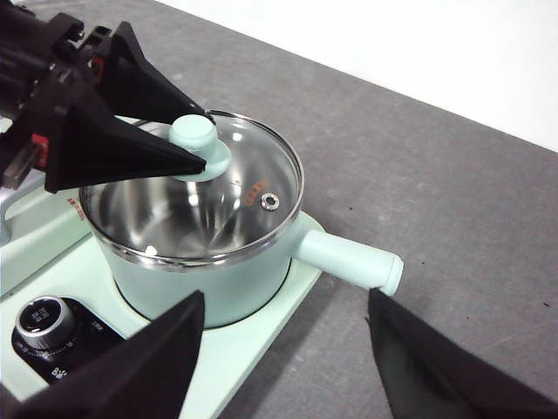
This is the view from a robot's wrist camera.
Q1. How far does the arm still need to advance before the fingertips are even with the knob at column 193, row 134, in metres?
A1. 0.15

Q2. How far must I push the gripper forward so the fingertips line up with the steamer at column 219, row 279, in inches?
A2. 5

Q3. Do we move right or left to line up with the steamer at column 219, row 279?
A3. left

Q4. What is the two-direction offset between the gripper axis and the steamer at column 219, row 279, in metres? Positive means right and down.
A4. -0.04, 0.06

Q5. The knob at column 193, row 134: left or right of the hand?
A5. left

